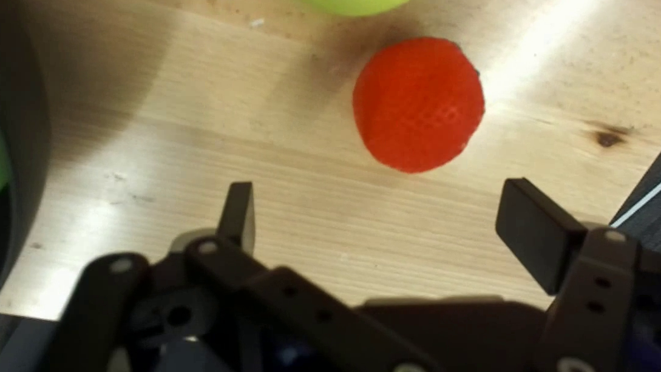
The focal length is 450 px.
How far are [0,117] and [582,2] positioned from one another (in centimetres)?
18.8

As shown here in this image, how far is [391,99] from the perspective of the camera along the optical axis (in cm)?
13.6

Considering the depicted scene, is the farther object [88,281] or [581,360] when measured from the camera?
[88,281]

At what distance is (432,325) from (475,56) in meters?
0.119

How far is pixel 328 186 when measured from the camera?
19.5 cm

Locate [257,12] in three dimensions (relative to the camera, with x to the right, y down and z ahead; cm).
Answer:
(-2.6, -6.2, 15.8)

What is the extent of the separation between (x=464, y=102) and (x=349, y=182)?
0.236 feet

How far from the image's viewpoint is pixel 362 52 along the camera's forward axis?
0.550ft

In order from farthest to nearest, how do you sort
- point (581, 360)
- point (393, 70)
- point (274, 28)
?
point (274, 28) > point (393, 70) > point (581, 360)

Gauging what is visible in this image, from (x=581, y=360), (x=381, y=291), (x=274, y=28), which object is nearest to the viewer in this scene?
(x=581, y=360)

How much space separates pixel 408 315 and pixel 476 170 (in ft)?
0.399

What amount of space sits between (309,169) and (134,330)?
0.359 ft

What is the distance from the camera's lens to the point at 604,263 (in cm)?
9.9

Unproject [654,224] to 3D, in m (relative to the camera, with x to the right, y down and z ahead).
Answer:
(0.961, 0.114, 1.364)

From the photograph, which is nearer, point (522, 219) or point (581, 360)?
point (581, 360)

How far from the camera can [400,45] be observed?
14.7cm

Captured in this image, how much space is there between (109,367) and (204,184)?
12.2cm

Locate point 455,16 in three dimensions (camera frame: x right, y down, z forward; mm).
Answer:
(45, -62, 164)

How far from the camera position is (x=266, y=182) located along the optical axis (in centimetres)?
19.2

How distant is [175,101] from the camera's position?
171 mm

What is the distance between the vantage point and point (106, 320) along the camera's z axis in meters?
0.083

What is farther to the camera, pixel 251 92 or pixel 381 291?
pixel 381 291

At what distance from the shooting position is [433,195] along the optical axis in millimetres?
201
